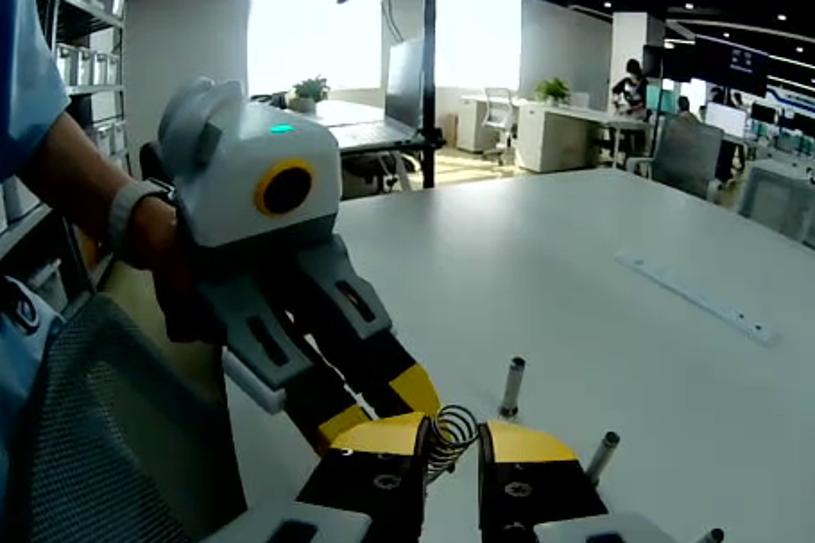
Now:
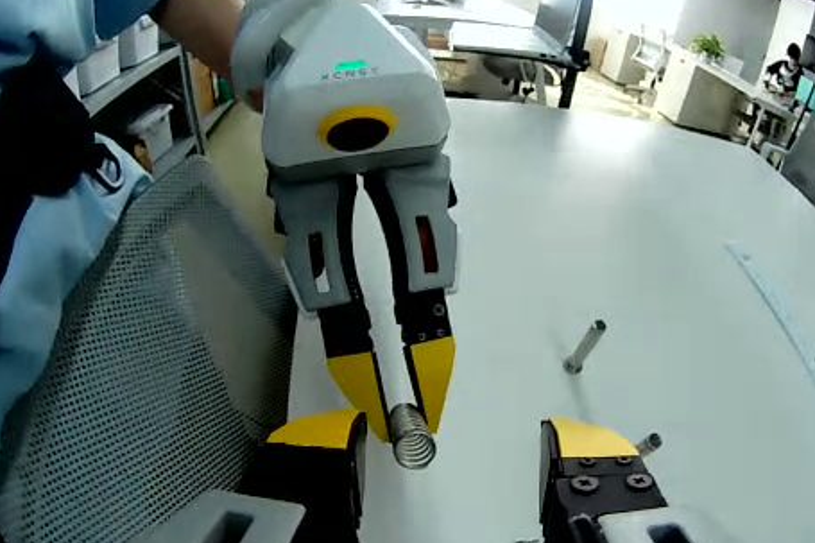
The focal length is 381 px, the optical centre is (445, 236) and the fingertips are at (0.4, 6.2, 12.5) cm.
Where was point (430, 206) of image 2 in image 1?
[344, 272]
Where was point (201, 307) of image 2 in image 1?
[139, 449]
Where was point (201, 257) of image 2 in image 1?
[127, 395]
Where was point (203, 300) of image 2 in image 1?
[139, 441]
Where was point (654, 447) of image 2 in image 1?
[613, 444]
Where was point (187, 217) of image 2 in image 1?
[105, 356]
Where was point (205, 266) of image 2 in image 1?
[132, 404]
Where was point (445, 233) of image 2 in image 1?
[366, 290]
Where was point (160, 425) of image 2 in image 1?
out of view
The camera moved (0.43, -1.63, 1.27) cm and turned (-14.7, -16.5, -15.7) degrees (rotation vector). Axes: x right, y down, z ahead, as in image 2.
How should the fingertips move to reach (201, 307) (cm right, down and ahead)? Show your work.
Same point in image 1: (139, 449)
Lens distortion: too large to triangulate
Depth by eye ≈ 25.2 cm
Right of the camera ≈ -19.3 cm
Down from the camera ≈ 5.6 cm
Offset = (right, down, depth) − fingertips = (-19.3, 5.6, 25.2) − (0.4, 6.2, 12.5) = (-19.7, -0.6, 12.7) cm
Between the fingers? no
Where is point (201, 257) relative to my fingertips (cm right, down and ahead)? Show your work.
Same point in image 1: (127, 395)
Lens distortion: too large to triangulate
Depth by eye ≈ 25.4 cm
Right of the camera ≈ -19.1 cm
Down from the camera ≈ 1.6 cm
Offset = (right, down, depth) − fingertips = (-19.1, 1.6, 25.4) − (0.4, 6.2, 12.5) = (-19.5, -4.6, 12.9) cm
Between the fingers? no
